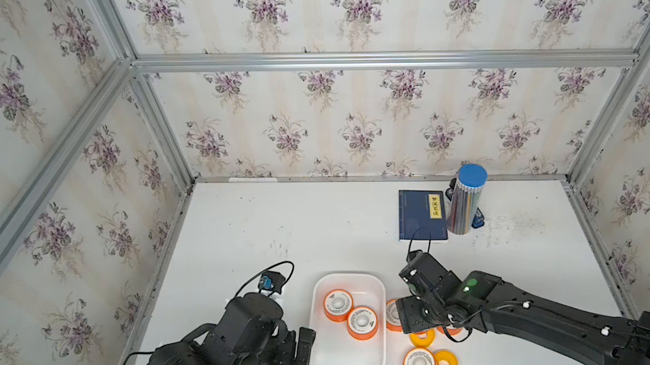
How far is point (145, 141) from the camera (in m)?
1.07
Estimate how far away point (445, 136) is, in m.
1.18
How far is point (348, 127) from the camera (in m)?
1.15
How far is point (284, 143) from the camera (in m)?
1.18
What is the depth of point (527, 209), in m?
1.16
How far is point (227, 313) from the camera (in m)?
0.50
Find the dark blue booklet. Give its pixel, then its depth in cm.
(421, 213), 114.0 cm
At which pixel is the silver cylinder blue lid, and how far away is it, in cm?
(463, 195), 98.7 cm
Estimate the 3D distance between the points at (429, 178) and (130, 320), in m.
0.90
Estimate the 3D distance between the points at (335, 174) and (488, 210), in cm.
47.1
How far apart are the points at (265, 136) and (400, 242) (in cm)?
48.5
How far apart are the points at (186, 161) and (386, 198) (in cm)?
60.6
